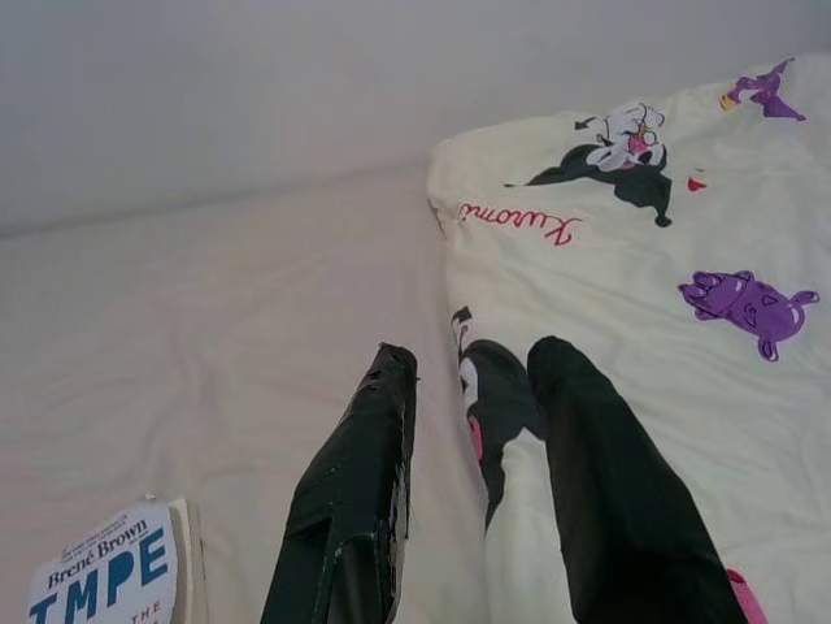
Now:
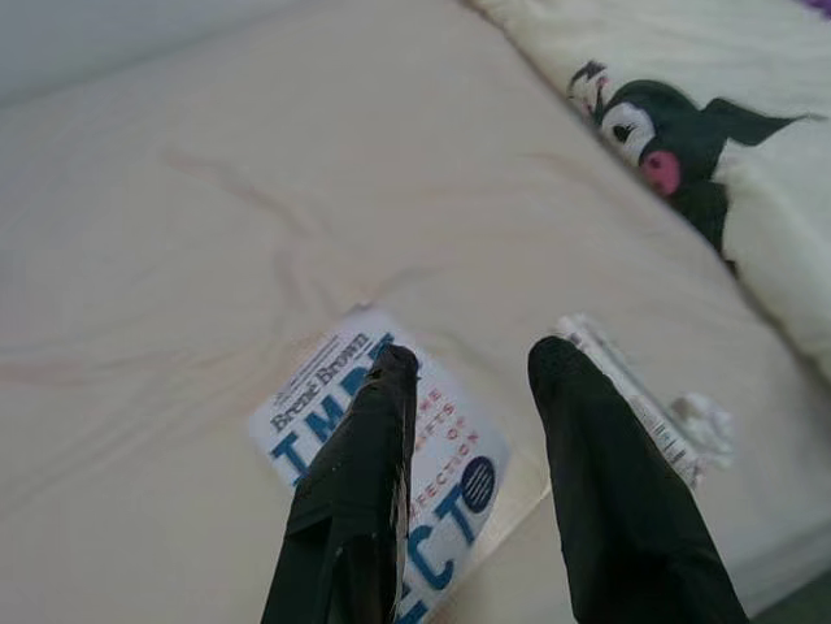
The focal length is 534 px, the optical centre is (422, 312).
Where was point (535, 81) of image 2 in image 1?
[442, 304]
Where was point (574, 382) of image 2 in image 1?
on the gripper
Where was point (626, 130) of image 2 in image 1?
[463, 385]
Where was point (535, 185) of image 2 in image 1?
hidden
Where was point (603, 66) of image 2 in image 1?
[472, 315]
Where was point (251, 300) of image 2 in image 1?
[115, 450]
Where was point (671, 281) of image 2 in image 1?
[431, 557]
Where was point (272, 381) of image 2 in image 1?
[79, 535]
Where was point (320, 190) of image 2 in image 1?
[224, 361]
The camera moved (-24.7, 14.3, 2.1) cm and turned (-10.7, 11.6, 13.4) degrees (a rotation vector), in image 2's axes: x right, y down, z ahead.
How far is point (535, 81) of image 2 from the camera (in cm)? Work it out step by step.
In image 1: (442, 304)
Lens distortion: small
Without the rotation = (442, 304) rotated by (10.7, -11.6, -13.4) degrees = (319, 211)
Shift in x = 319 - 535 = -216 px
Pixels from centre = 319 - 422 = -103 px
Depth = (focal length · move right - pixels from centre · move ahead) / shift = (534 · (-24.7) - (-103) · 2.1) / (-216) = (-13189.8 - (-216.3)) / (-216) = -12973.5 / (-216) = 60.1 cm
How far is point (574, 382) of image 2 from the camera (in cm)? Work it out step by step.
In image 1: it moves with the camera, so can't triangulate
Depth by eye ≈ 8.6 cm
